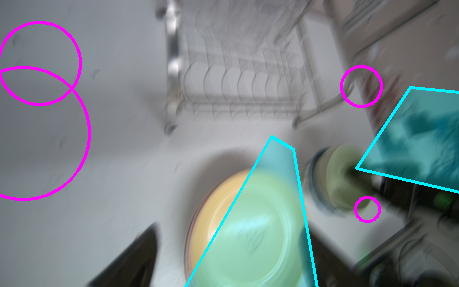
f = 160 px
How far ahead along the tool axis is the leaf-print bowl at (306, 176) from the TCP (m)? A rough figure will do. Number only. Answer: 0.20
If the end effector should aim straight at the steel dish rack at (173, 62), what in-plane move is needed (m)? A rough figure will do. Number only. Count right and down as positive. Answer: -0.05, -0.08
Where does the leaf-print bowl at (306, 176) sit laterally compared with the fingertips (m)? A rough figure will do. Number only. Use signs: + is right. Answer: 0.16
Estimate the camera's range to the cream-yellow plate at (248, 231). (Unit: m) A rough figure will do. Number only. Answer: 0.27
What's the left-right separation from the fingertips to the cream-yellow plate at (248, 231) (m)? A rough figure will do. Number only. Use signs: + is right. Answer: 0.03
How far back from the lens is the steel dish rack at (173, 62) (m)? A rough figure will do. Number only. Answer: 0.16
